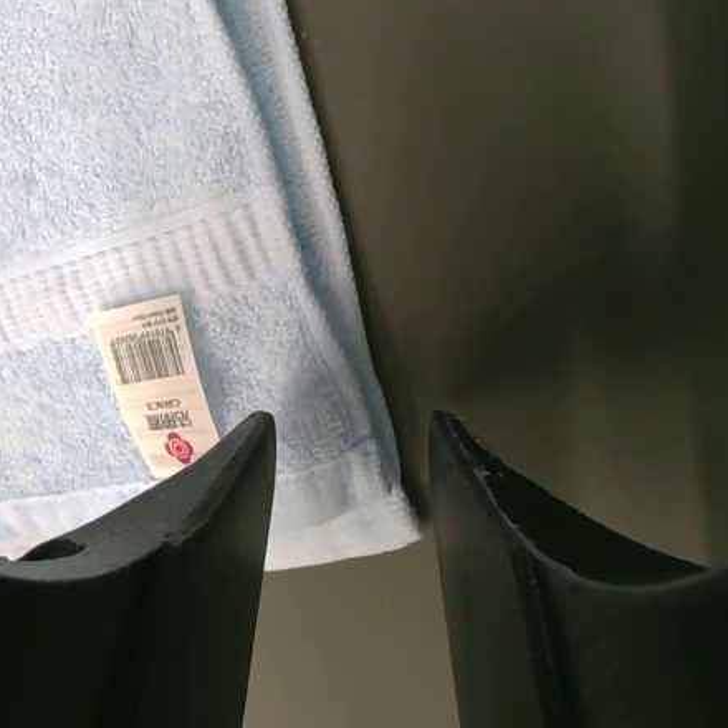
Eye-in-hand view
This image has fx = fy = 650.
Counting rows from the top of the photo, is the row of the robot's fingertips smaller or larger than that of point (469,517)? Smaller
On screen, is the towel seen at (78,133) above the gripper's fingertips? Yes
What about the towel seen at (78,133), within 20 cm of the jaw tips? Yes
